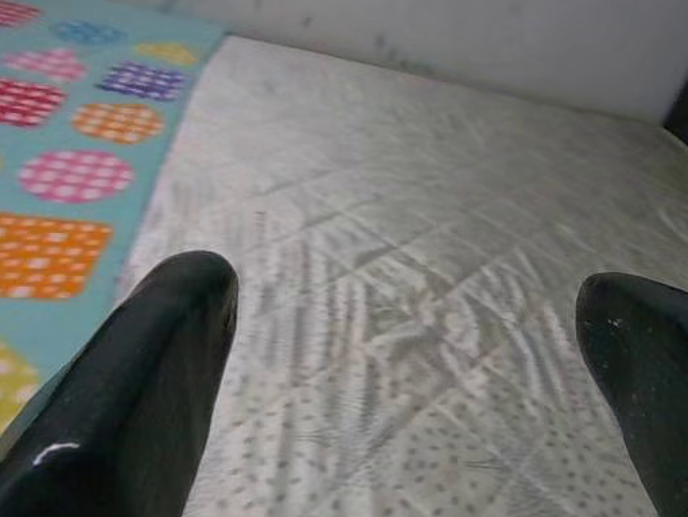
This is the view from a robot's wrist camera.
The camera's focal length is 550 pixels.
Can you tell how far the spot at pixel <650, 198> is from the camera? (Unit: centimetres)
106.3 centimetres
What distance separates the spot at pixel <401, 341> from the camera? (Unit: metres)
0.589 metres
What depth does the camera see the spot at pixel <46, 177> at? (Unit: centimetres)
70.4 centimetres
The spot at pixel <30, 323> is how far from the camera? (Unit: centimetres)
51.6 centimetres
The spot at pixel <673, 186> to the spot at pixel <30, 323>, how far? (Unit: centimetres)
120.2 centimetres
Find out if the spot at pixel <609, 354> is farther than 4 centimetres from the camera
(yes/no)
yes
